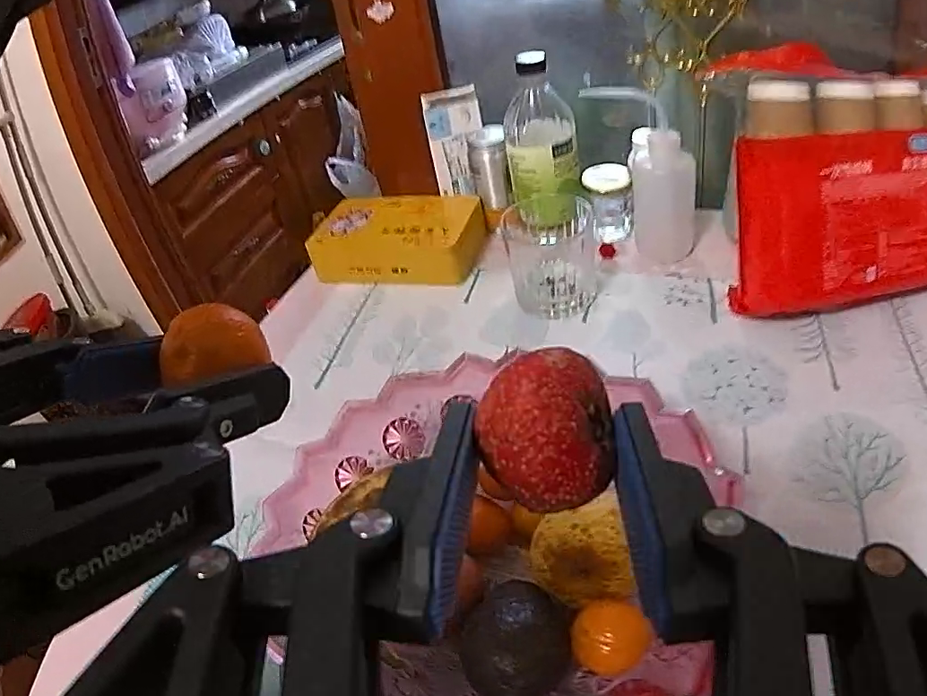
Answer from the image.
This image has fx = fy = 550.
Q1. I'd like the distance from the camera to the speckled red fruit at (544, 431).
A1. 4 in or so.

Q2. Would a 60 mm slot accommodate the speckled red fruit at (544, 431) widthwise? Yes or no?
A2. Yes.

